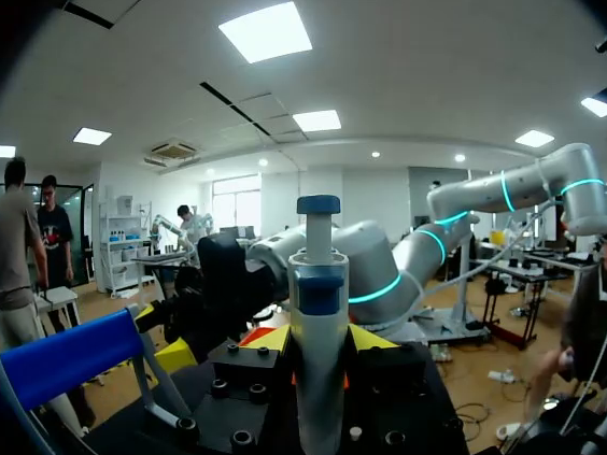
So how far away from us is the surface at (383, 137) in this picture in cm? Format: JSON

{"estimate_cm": 348}

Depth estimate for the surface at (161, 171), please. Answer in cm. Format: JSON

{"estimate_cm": 452}

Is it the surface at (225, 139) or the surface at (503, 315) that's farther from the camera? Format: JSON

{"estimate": "surface at (225, 139)"}

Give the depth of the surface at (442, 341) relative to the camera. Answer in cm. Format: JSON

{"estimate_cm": 163}

